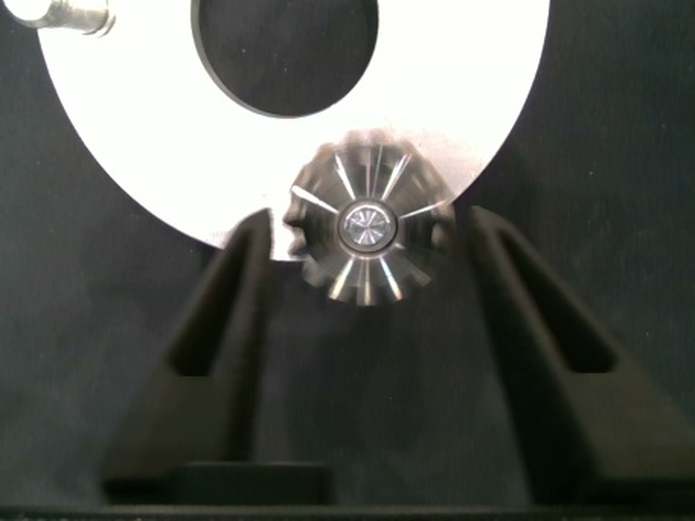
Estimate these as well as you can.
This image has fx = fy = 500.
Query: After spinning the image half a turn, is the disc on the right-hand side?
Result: Yes.
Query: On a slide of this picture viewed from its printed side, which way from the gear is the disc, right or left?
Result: Left.
